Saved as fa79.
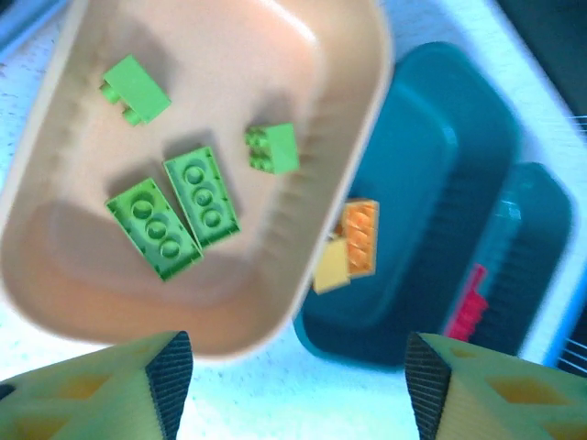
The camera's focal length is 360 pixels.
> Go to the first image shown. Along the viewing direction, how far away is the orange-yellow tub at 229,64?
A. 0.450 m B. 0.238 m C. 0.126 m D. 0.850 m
B. 0.238 m
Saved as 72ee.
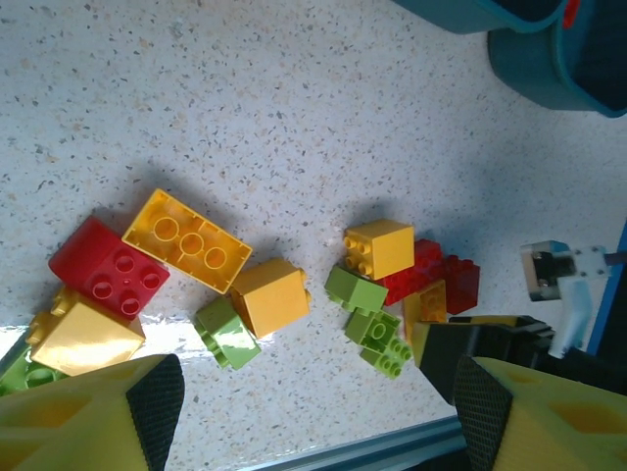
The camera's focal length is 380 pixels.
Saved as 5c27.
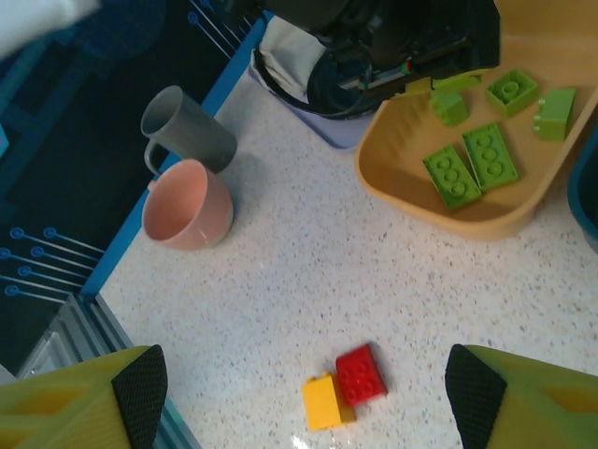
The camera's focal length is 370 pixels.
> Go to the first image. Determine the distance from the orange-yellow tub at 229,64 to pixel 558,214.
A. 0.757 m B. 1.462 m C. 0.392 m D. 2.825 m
C. 0.392 m
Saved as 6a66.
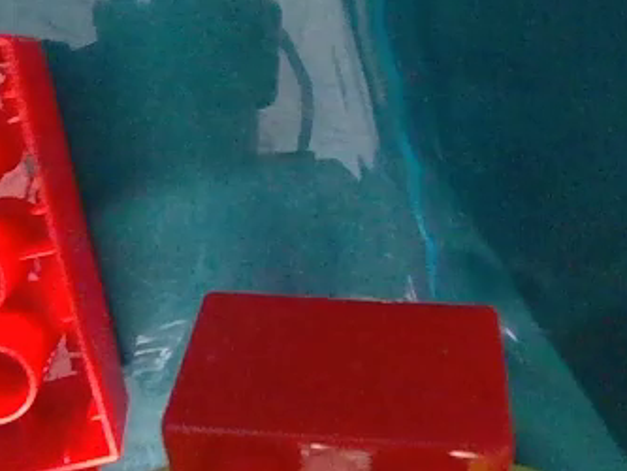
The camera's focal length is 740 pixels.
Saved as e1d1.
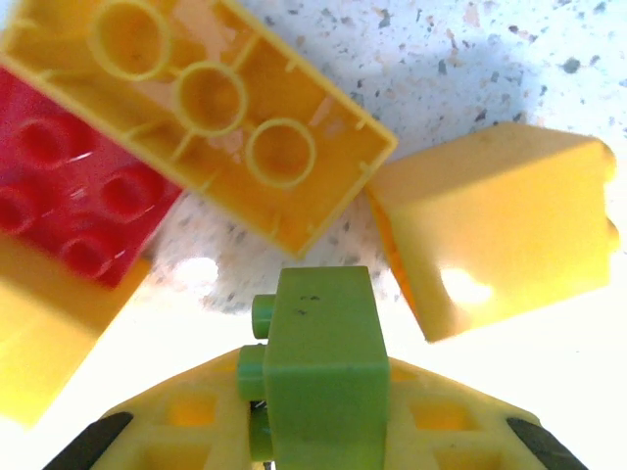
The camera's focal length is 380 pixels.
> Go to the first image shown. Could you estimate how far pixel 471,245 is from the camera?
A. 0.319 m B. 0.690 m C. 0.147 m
A. 0.319 m
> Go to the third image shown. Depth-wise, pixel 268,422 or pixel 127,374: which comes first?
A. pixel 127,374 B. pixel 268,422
A. pixel 127,374
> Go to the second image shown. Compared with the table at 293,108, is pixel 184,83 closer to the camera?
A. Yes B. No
A. Yes
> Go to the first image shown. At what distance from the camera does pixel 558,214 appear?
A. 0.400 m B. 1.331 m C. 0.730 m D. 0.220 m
A. 0.400 m
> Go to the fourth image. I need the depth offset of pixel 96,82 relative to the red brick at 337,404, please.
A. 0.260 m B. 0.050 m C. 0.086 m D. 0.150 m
B. 0.050 m
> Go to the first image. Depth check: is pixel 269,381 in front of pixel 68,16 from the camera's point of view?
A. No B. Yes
A. No
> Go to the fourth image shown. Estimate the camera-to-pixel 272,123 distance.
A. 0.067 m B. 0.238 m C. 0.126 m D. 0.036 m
C. 0.126 m
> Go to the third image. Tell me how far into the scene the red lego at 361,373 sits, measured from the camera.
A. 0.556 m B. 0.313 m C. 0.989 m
B. 0.313 m
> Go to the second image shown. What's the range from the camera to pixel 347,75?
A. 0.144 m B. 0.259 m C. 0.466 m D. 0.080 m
B. 0.259 m
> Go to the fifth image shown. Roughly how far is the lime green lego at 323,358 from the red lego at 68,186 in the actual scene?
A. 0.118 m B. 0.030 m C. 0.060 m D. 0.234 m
C. 0.060 m
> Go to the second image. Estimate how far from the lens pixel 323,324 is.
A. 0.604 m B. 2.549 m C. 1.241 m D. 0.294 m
D. 0.294 m
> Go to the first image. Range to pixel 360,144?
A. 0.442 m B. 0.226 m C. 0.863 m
B. 0.226 m
